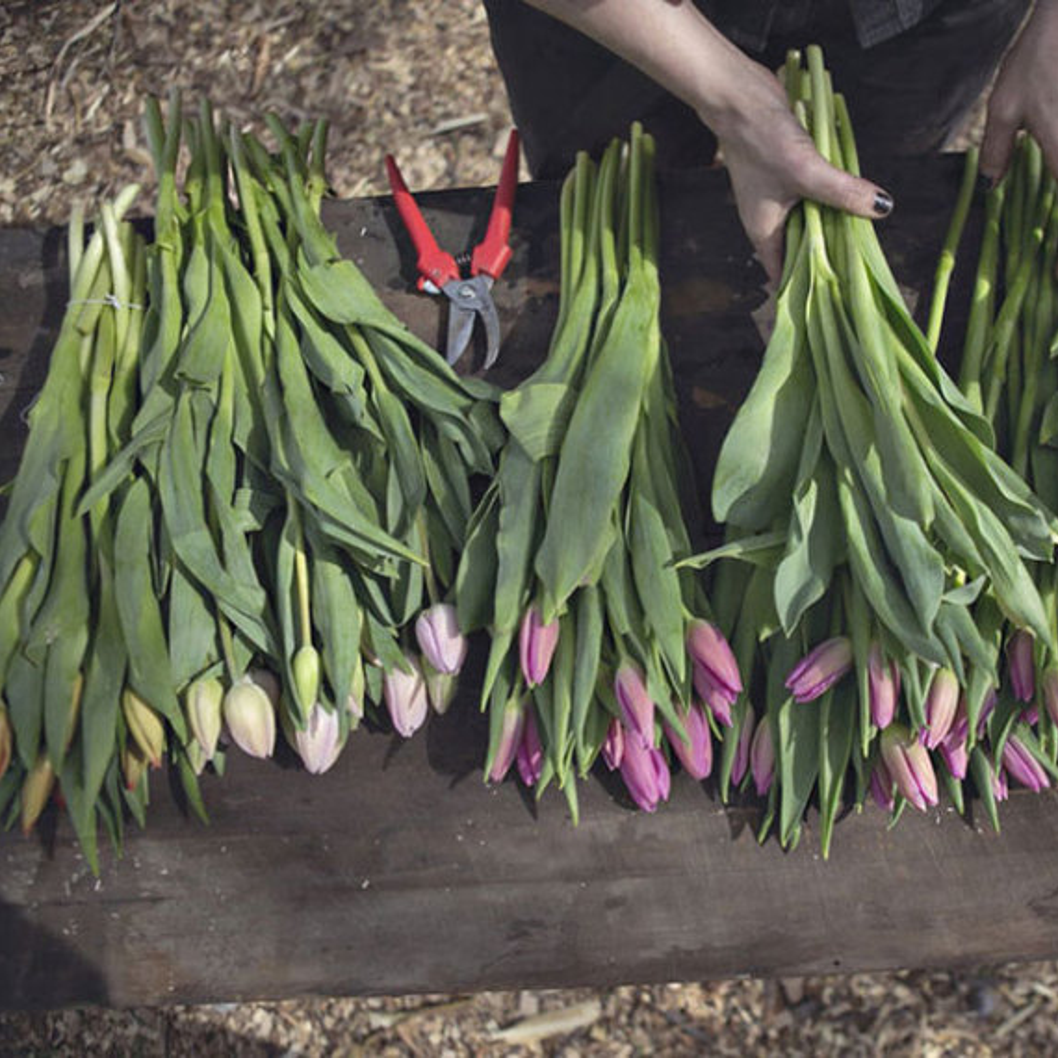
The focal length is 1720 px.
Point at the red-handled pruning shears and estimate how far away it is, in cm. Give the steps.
Position in the image: (476, 262)
Edges: (485, 366), (513, 130)
Size in the image = sqrt((513 - 485)**2 + (366 - 130)**2) = 238 px
Real size ~ 18.8 cm
Depth = focal length * real size / size in the image = 1720 * 18.8 / 238 = 135.9 cm
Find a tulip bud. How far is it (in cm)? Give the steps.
Position in the image: (715, 670)
Edges: (700, 620), (728, 722)
Size in the image = sqrt((728 - 700)**2 + (722 - 620)**2) = 106 px
Real size ~ 7.3 cm
Depth = focal length * real size / size in the image = 1720 * 7.3 / 106 = 118.5 cm
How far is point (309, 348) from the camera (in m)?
1.245
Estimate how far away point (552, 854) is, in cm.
128.9
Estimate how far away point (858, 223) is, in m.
1.254
